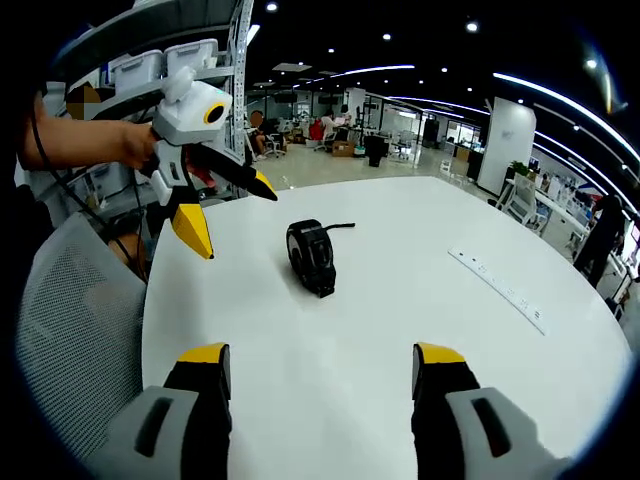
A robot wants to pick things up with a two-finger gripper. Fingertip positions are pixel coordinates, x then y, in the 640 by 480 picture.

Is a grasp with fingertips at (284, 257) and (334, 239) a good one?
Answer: Yes

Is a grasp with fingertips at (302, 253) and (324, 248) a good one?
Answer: No

